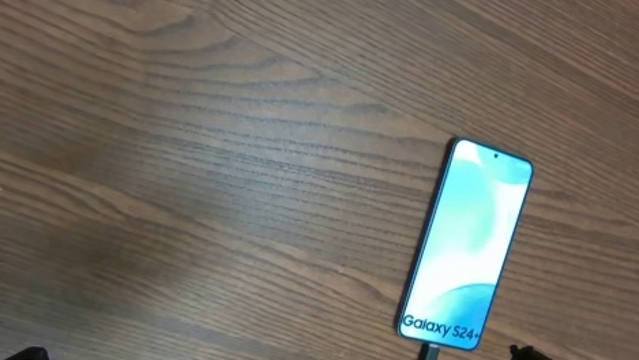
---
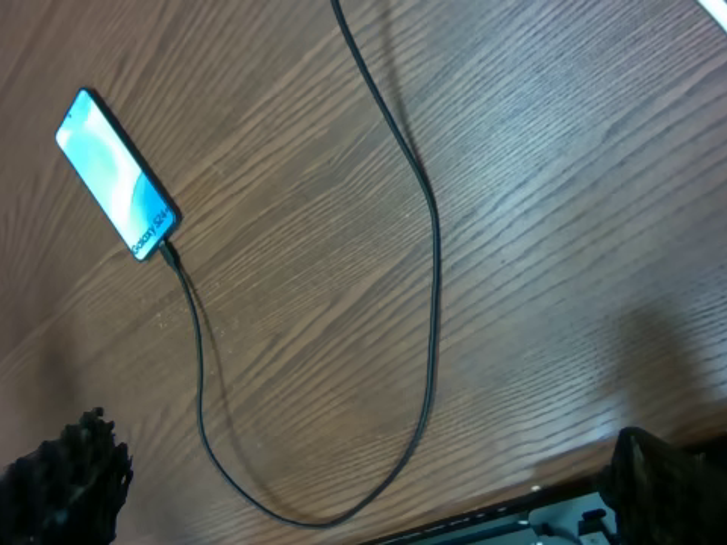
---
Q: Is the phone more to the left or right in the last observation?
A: left
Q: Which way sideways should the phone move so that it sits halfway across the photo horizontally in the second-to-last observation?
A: left
